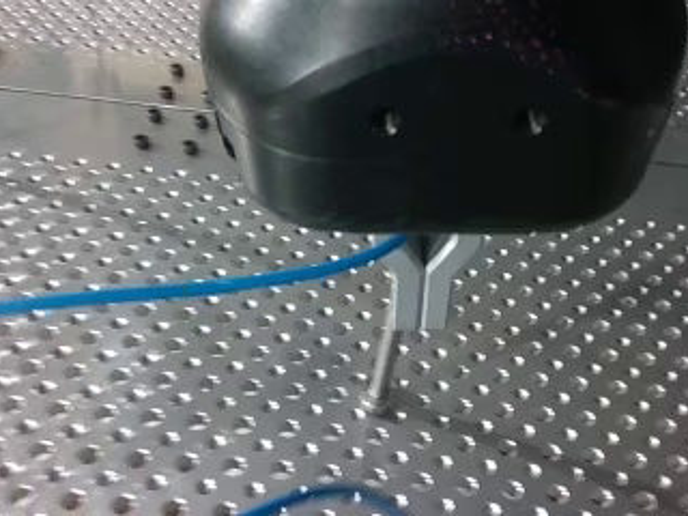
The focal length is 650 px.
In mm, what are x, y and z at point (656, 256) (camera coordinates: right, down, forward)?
(191, -1, 394)

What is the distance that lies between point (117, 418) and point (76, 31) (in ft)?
1.168

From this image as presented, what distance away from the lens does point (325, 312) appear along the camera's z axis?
13.54 inches

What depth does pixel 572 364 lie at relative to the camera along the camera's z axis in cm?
33.0

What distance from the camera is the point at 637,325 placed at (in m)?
0.353

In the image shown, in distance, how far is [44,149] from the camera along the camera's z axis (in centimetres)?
41.7

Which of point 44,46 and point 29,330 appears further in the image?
point 44,46

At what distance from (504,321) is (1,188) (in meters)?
0.296

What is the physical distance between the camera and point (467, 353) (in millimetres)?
329

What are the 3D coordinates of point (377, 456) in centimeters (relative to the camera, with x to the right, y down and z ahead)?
(1.5, 8.7, 28.5)

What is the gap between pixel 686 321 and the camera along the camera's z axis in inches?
14.19

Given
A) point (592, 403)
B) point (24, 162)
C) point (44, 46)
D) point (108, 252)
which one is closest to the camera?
point (592, 403)

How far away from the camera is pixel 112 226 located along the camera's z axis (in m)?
0.373

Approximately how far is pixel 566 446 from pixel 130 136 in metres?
0.323

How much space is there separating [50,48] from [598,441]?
46.1 centimetres

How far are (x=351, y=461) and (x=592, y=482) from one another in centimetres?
10.7

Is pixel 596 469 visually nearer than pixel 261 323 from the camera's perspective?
Yes

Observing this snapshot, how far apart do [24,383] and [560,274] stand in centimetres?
28.3

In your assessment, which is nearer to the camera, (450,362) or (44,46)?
(450,362)

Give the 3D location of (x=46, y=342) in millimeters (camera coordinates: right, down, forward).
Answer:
(-140, 40, 314)

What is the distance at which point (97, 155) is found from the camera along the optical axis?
41.6cm

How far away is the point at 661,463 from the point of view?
0.963ft

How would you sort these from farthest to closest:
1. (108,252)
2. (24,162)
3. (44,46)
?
1. (44,46)
2. (24,162)
3. (108,252)
